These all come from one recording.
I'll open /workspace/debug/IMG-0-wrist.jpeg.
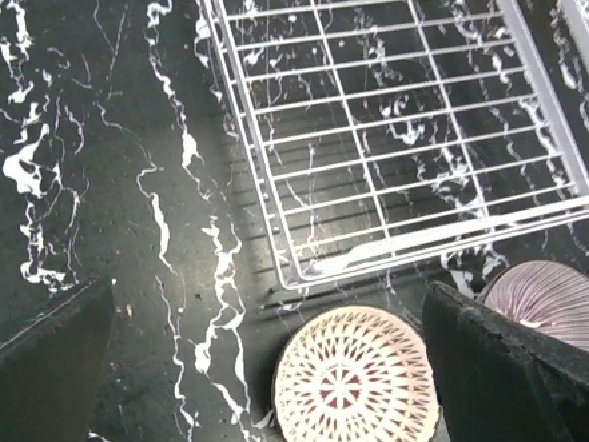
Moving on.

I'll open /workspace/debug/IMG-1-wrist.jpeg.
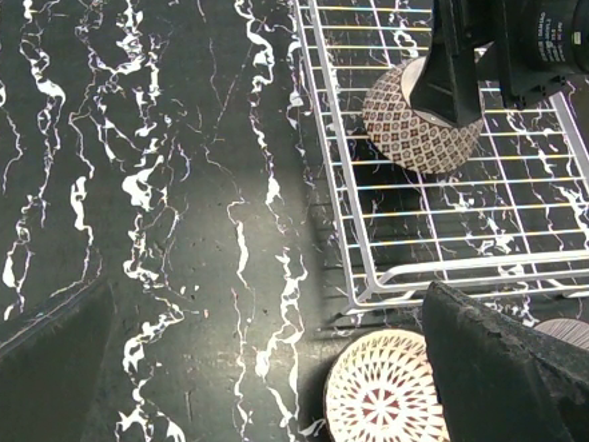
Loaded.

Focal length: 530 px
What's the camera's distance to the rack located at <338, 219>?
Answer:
479 mm
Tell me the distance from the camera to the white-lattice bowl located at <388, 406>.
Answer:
428 mm
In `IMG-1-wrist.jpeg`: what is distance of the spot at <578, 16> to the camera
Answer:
301 mm
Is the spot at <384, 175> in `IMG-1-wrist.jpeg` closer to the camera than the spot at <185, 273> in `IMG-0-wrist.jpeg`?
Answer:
no
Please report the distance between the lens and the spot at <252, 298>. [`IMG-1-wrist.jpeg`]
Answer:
457 mm
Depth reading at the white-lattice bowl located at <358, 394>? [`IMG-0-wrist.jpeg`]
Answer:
384 mm
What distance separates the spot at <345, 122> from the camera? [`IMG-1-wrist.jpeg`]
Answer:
547 mm
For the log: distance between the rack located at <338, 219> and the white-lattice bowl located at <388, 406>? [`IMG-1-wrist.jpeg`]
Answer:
165 mm
